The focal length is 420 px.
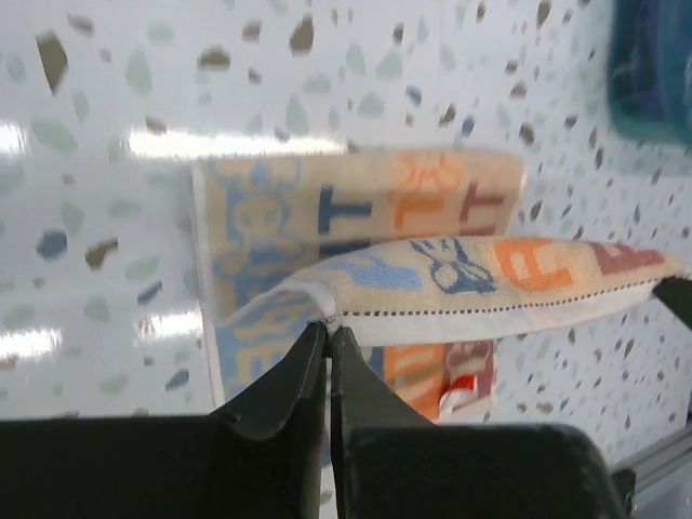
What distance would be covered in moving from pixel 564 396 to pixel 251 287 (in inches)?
15.04

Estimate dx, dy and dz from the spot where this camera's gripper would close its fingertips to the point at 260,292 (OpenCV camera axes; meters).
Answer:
(-0.052, -0.005, 0.126)

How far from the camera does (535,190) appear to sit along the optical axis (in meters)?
0.39

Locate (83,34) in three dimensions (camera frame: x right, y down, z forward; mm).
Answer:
(-135, -115, 209)

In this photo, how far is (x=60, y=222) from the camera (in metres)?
0.22

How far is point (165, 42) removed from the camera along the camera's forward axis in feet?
0.74

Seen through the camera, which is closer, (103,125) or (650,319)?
(103,125)

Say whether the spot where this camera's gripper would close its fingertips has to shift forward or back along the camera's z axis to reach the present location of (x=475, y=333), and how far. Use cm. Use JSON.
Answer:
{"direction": "forward", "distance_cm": 3.6}

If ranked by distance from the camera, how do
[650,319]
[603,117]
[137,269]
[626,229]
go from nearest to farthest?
[137,269] < [603,117] < [626,229] < [650,319]

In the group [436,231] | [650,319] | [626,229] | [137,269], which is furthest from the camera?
[650,319]

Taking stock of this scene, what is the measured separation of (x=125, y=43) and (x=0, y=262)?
128 mm

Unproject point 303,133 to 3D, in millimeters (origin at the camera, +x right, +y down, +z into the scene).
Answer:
(-32, -84, 272)

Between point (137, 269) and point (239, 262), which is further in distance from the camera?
point (239, 262)

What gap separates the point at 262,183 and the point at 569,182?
0.31 metres

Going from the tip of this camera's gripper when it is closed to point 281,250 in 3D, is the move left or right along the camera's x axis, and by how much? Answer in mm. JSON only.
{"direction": "left", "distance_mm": 39}

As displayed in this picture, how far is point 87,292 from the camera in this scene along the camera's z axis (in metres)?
0.23

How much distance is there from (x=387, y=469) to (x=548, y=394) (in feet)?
1.59

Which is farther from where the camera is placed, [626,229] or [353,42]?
[626,229]

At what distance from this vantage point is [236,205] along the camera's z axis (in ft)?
0.85

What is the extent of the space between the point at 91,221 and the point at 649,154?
54.5cm

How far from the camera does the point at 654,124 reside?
385 millimetres

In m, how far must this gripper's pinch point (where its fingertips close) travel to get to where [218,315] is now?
0.14

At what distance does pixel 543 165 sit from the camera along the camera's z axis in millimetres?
388

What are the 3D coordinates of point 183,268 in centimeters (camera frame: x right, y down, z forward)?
(-10.1, 0.3, 25.0)

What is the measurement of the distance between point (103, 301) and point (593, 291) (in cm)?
26.9

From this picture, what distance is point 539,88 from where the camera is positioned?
370mm

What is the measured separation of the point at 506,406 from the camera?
41.8 centimetres
